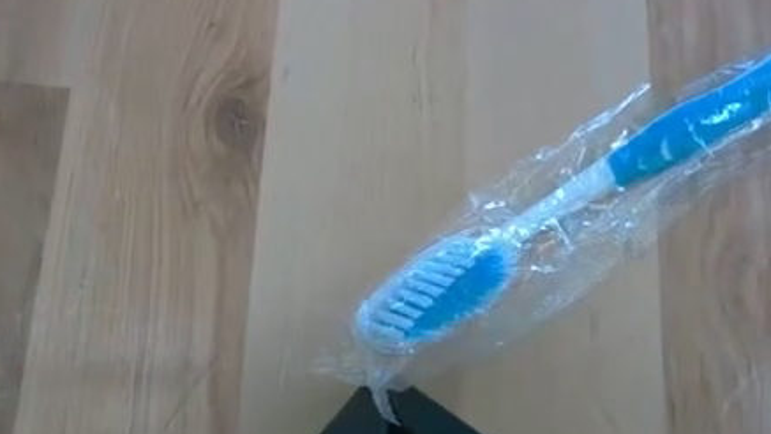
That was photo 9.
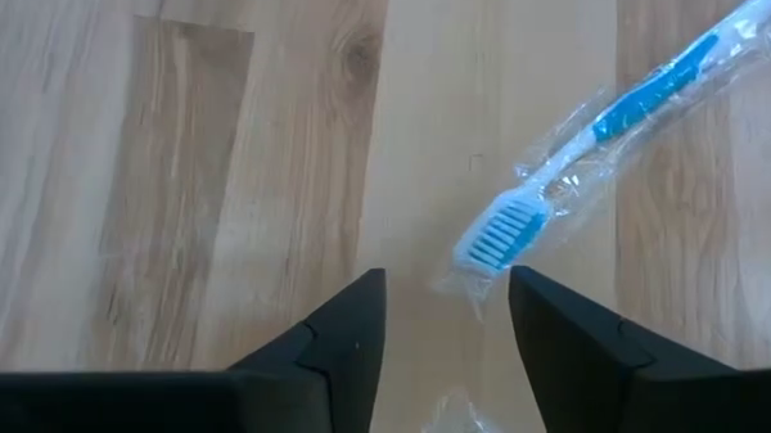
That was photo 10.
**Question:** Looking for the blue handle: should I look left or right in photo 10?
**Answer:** right

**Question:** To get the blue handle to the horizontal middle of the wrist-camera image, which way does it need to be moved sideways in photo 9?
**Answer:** left

